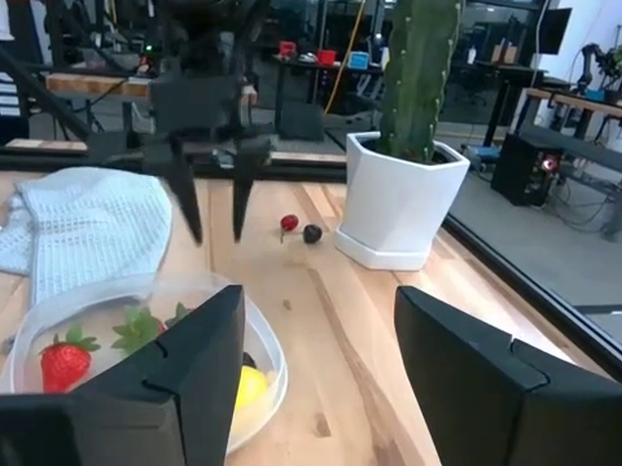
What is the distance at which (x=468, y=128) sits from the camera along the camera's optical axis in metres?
4.275

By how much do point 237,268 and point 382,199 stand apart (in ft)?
0.568

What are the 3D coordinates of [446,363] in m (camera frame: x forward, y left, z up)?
(0.083, -0.026, -0.025)

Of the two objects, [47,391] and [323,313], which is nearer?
[47,391]

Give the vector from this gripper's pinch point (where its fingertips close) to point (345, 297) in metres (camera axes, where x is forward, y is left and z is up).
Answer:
(0.324, -0.029, -0.048)

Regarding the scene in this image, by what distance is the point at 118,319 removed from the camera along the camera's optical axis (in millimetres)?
348

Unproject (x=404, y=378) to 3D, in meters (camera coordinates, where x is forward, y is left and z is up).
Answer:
(0.343, -0.075, -0.117)

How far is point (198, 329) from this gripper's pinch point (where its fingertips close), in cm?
4.2

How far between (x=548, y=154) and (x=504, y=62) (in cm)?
122.1

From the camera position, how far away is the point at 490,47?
388.2cm

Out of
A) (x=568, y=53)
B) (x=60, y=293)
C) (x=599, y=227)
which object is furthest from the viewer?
(x=568, y=53)

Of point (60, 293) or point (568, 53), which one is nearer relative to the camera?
point (60, 293)

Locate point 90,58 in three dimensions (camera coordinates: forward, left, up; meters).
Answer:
(1.755, 0.954, 0.753)

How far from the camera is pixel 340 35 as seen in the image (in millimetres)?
3878

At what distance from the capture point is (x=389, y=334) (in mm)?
390

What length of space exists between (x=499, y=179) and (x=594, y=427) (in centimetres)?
367.1

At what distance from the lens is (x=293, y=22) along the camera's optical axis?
12.357 ft

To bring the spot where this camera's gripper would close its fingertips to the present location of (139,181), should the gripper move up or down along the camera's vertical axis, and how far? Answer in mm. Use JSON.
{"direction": "up", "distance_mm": 90}

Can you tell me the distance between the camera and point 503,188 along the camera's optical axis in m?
3.356

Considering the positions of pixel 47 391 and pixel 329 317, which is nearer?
pixel 47 391

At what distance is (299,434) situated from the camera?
0.941ft

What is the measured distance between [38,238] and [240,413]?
0.337 metres

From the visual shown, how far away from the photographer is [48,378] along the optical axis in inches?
10.75

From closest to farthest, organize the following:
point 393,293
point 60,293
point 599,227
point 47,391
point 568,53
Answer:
point 47,391, point 60,293, point 393,293, point 599,227, point 568,53

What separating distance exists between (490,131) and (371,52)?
1.293 m

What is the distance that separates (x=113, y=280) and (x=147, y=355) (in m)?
0.346

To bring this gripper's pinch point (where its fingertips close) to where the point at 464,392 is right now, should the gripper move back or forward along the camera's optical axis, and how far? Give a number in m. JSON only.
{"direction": "back", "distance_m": 0.032}
